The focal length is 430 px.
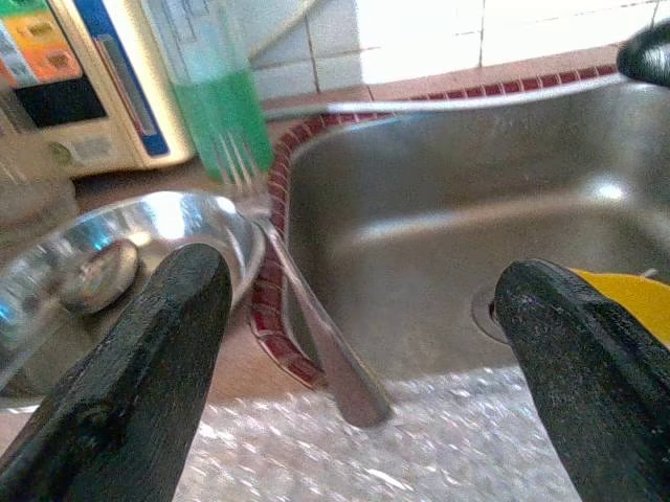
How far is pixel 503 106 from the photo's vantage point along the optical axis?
424 millimetres

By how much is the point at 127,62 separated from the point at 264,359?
0.237m

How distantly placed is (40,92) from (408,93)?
13.08 inches

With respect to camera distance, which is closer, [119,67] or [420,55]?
[119,67]

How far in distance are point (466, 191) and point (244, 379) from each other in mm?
366

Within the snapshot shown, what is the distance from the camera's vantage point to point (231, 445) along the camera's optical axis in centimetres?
15.3

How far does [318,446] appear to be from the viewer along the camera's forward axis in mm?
148

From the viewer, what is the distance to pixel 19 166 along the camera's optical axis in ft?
1.025

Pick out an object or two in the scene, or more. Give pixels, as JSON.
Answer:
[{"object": "fork", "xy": [313, 323]}]

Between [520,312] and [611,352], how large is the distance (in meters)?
0.028

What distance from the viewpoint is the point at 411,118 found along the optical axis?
429 mm

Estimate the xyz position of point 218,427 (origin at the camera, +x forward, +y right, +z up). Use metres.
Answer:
(0.159, -0.046, -0.067)

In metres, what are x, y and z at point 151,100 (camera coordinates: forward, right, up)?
(0.313, -0.140, 0.112)

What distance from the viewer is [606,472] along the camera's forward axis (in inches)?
2.61

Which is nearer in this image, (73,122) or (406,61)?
(73,122)

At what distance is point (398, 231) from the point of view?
48.7 centimetres

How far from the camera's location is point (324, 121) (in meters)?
0.432

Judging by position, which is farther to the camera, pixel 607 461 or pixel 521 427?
pixel 521 427
